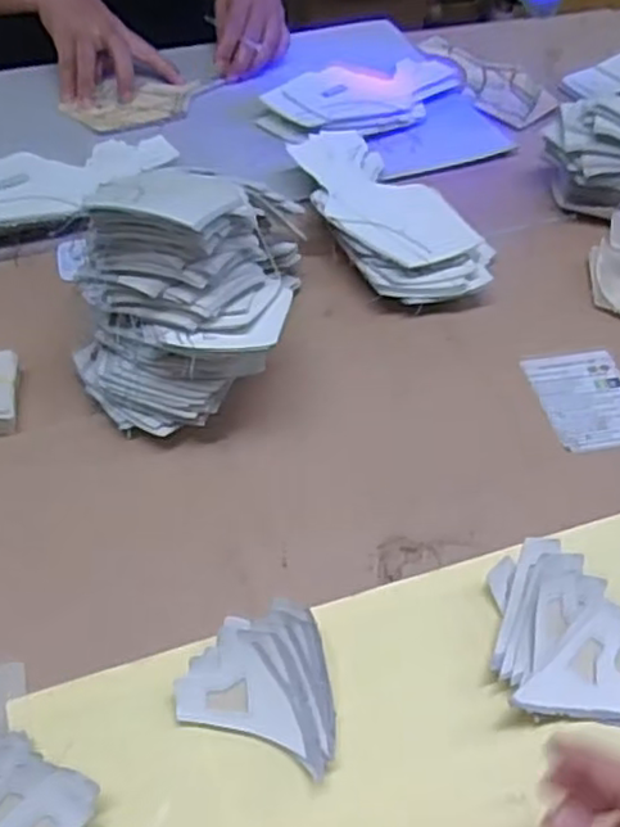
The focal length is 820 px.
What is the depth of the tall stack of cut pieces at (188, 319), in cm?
53.5
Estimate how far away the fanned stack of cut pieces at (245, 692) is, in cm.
44.9
